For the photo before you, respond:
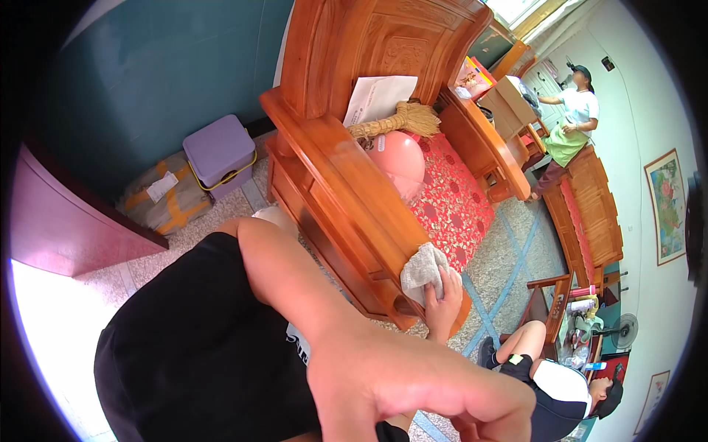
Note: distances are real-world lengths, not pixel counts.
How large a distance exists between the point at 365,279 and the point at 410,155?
14.18 inches

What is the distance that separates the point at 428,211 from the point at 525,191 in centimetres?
45.3

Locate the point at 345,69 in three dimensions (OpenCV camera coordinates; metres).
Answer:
(-0.026, -0.358, 0.416)

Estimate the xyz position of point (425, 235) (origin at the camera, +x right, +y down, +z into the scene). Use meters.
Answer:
(0.147, 0.014, 0.470)

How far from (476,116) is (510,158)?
23.1 cm

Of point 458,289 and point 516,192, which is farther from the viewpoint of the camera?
point 516,192

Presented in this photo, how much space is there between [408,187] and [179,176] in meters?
0.823

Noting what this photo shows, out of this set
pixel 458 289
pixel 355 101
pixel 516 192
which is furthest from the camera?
pixel 516 192

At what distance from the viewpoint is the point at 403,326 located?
1.936 feet

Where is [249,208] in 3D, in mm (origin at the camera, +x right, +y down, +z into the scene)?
(-474, -90, 925)

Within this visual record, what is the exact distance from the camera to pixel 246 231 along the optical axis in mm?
221

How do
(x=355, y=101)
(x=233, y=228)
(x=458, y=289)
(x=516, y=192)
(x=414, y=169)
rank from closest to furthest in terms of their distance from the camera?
(x=233, y=228)
(x=458, y=289)
(x=355, y=101)
(x=414, y=169)
(x=516, y=192)

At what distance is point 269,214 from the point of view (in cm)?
52.9

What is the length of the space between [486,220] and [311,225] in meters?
0.705

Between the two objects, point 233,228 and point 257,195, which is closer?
point 233,228

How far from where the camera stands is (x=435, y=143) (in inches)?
32.38

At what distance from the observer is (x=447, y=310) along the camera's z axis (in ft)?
1.245

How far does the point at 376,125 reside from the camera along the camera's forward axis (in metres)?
0.535

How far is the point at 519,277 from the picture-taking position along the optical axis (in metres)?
1.439

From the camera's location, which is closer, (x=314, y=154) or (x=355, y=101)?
(x=314, y=154)

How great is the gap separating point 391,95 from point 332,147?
307mm

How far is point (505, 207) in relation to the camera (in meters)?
1.595

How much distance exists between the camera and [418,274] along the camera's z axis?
0.407 meters
